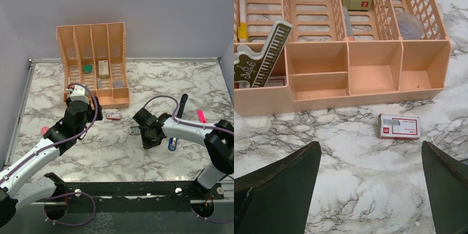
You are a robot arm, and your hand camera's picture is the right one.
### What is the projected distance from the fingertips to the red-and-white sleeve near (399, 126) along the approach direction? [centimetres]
13.1 cm

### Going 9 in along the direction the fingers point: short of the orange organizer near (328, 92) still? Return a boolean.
false

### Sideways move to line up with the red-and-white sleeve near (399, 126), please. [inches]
right by 1.5 in

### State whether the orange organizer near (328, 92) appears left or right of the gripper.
left

